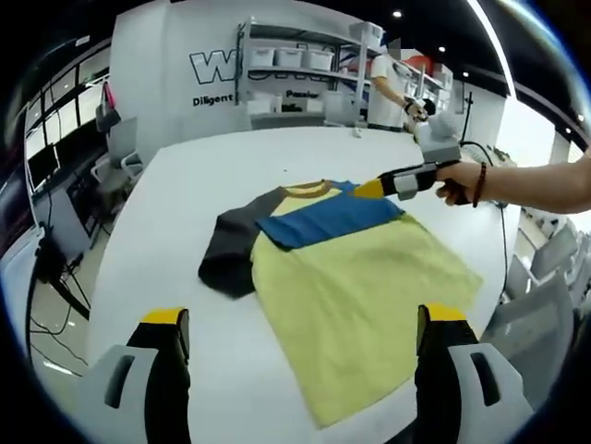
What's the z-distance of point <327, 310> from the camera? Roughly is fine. Looks like 0.22 m.
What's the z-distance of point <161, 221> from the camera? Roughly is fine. Looks like 0.34 m.
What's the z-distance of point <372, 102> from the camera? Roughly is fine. Looks like 1.29 m.
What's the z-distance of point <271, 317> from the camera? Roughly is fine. Looks like 0.21 m.
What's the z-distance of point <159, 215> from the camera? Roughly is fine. Looks like 0.36 m.
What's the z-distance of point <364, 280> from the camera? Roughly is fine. Looks like 0.26 m.
